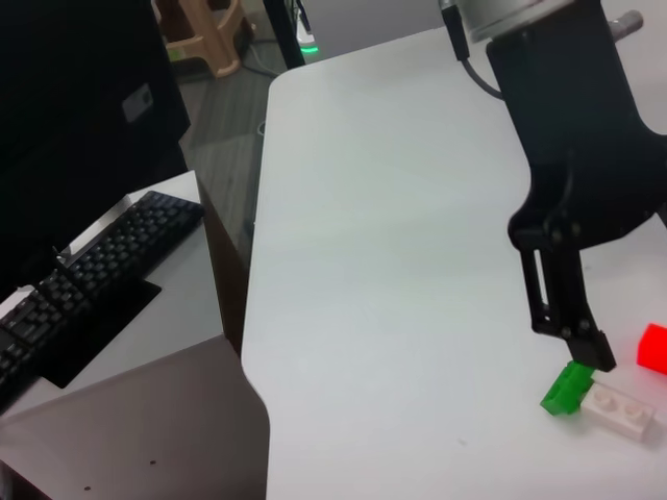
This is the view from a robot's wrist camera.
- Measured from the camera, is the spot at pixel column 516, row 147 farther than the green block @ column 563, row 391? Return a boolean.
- True
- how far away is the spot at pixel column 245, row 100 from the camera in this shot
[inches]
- 85.8 in
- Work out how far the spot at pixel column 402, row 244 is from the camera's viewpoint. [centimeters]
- 45.2 cm
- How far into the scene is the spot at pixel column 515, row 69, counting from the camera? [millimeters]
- 227 mm
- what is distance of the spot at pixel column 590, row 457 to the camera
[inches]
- 12.3 in
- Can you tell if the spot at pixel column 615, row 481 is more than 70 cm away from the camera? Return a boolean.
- False
